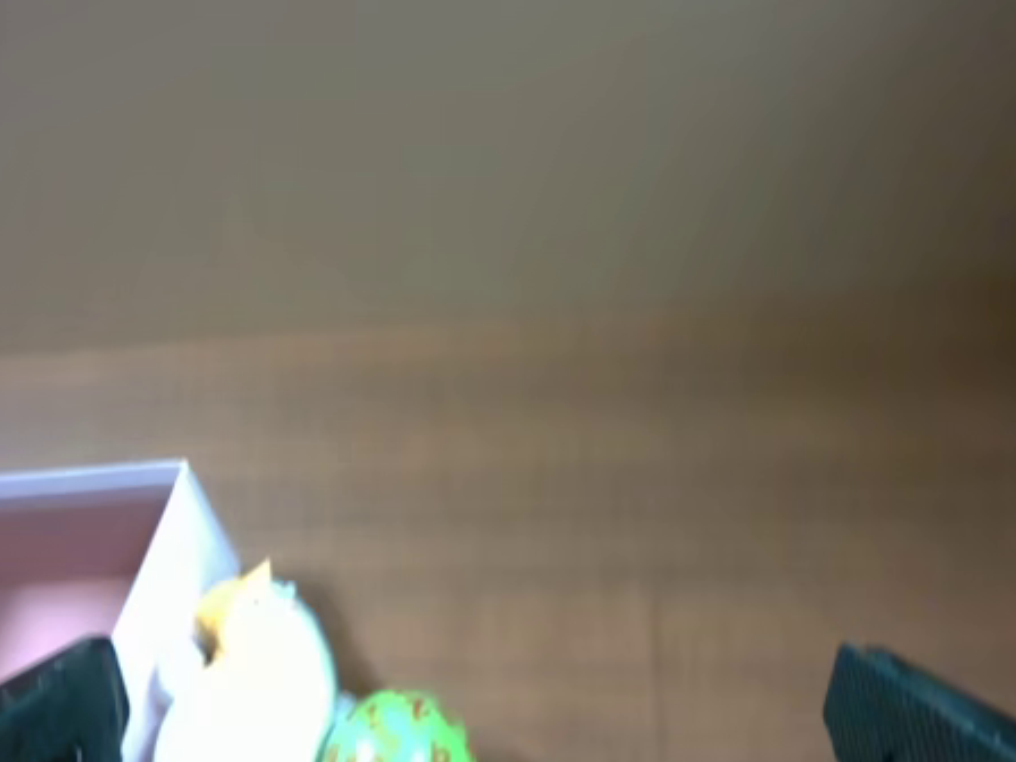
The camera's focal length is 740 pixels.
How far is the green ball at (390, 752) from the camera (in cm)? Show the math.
Real size ≈ 5.9 cm
Edge pixels: (323, 752), (470, 752)
Size in pixels = 470 - 323 = 147 px
Depth = focal length * real size / size in pixels = 740 * 5.9 / 147 = 29.7 cm
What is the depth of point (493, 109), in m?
0.53
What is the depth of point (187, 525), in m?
0.38
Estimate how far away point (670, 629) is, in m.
0.39
